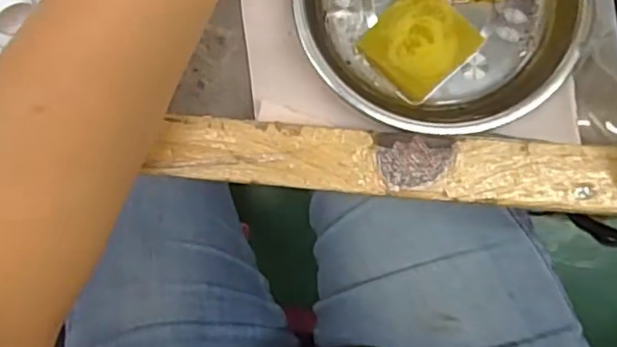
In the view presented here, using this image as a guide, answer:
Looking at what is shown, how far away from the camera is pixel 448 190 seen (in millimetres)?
288

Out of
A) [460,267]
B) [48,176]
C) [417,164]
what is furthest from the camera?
[460,267]

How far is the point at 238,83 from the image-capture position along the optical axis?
0.993 feet

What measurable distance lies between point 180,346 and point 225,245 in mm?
90

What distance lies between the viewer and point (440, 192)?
0.945 ft

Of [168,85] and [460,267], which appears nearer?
[168,85]

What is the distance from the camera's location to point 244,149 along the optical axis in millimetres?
282

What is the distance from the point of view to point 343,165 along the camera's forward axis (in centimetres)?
28.6

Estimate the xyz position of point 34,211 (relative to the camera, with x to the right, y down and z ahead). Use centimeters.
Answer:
(-9.3, 1.3, 20.3)

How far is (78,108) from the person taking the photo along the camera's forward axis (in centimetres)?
19.9

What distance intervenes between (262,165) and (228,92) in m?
0.045

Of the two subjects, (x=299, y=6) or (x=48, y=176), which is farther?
(x=299, y=6)

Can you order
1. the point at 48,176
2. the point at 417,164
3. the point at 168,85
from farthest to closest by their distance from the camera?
the point at 417,164
the point at 168,85
the point at 48,176

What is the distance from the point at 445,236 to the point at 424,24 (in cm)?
16.3

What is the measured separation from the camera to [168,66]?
230 millimetres

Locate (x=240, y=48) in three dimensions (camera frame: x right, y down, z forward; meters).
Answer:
(-0.034, -0.063, 0.304)

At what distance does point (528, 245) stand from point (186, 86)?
0.830 feet

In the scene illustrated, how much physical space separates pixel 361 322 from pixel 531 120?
0.187 metres

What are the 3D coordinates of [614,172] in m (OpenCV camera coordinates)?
(0.130, -0.003, 0.295)

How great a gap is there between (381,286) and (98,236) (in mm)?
230

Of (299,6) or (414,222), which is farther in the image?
(414,222)

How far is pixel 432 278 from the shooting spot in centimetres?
41.3

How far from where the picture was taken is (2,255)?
198 millimetres
